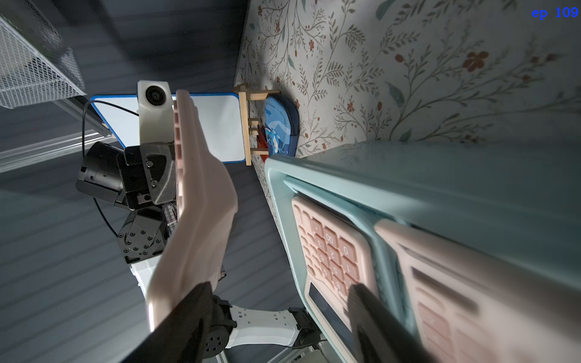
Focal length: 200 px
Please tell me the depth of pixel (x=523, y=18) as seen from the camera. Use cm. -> Approximately 13.7 centimeters.
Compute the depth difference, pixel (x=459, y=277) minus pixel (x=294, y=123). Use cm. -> Depth difference is -31.2 centimeters.
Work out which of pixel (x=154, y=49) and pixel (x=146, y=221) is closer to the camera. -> Pixel (x=146, y=221) is the nearer one.
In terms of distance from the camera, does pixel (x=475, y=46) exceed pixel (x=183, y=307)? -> Yes
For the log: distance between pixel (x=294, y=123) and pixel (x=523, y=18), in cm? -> The distance is about 30.6 centimeters.
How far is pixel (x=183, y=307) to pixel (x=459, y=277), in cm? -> Looks like 12.6 centimeters.
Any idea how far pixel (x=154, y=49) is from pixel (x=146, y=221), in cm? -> They're about 42.0 centimeters apart.
